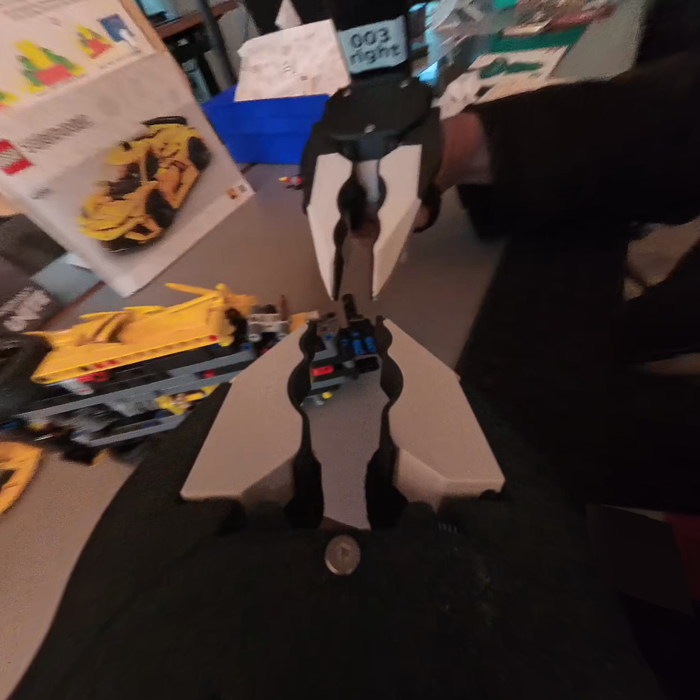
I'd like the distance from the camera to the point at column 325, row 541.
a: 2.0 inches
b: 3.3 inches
a
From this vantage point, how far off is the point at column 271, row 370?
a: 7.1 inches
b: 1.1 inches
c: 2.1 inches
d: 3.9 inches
d
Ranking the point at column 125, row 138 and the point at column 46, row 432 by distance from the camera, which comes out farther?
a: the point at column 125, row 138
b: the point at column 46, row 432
a
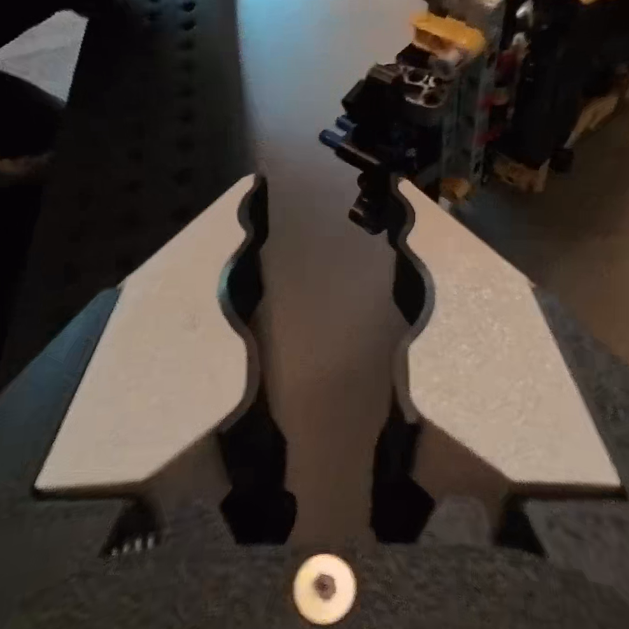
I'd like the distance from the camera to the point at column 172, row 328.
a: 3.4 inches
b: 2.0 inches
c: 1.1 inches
a
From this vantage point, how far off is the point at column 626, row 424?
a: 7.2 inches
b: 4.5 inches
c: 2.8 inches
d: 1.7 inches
c
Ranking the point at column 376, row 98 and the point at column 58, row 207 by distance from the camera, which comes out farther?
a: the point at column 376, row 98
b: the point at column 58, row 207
b
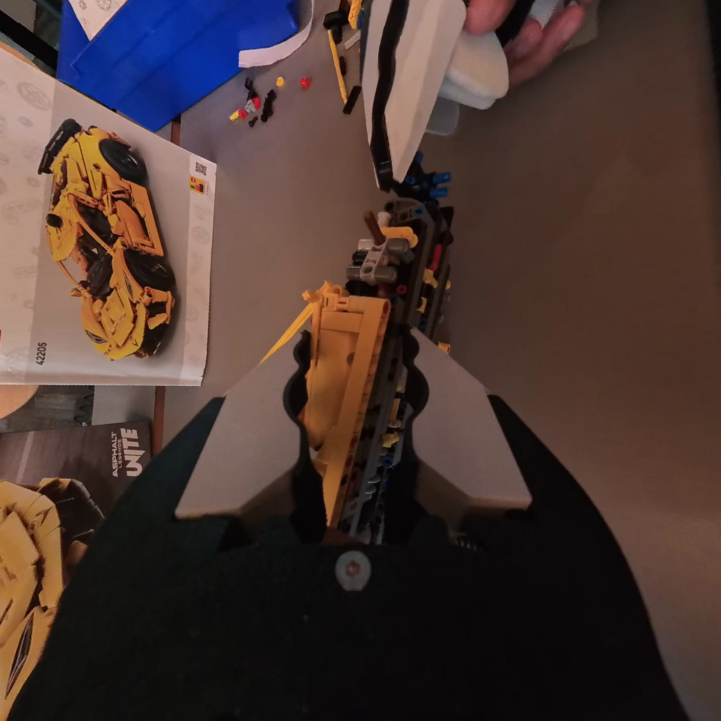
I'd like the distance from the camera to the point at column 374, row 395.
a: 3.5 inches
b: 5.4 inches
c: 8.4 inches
b
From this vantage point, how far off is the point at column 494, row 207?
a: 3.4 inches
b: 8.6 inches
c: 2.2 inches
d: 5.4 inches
b
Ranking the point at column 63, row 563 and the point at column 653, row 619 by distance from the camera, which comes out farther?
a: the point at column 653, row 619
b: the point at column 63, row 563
b
